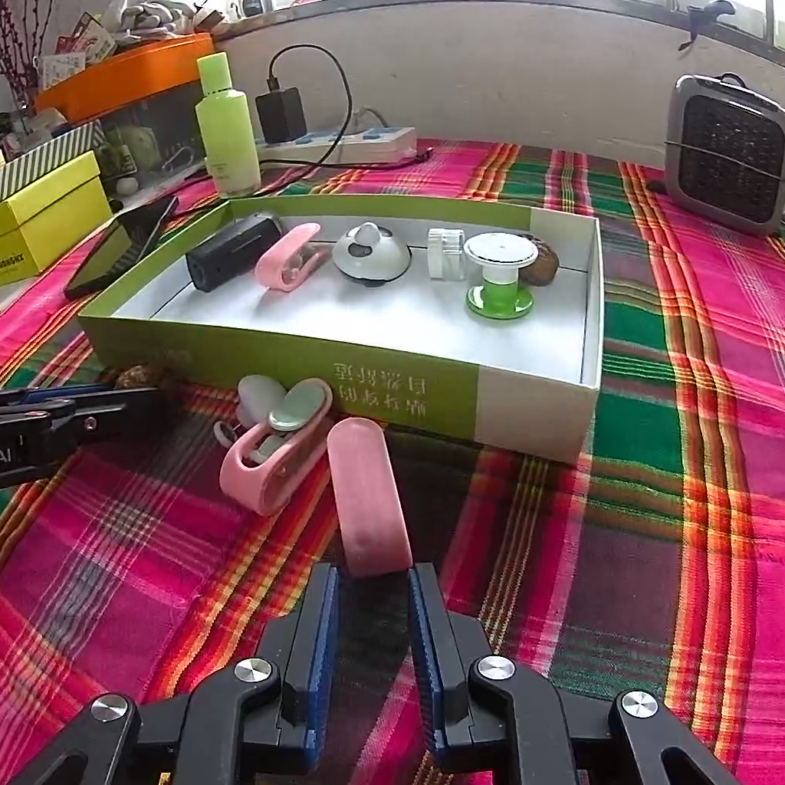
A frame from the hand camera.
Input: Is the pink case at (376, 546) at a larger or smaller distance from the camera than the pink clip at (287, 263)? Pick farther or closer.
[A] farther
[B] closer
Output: B
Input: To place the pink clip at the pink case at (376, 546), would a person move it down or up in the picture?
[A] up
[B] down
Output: B
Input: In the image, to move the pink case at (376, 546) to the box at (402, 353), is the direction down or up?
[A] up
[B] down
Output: A
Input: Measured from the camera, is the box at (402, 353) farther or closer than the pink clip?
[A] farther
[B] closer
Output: B
